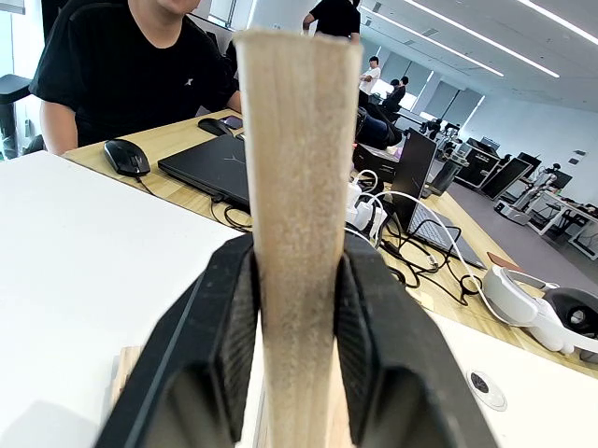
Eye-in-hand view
[request] Tell me: the surface at (337, 280) or the surface at (377, 214), which is nearer the camera?
[reply] the surface at (337, 280)
[request] Check: the surface at (138, 143) nearer than 40cm to camera?
[reply] no
[request] dist the surface at (403, 245) to the surface at (337, 280)?
[reply] ~68.4cm
[request] If you measured straight from the surface at (377, 214) to the surface at (279, 387) with a ruler, what would you get?
[reply] ~51.7cm
[request] depth from camera for the surface at (59, 345)
[reply] ~23.6cm
